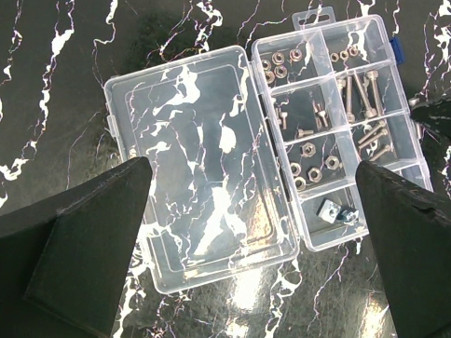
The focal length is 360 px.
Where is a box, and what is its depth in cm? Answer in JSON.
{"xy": [252, 147], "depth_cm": 35.9}
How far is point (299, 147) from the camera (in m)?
0.365
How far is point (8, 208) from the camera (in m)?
0.320
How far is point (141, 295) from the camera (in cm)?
33.1
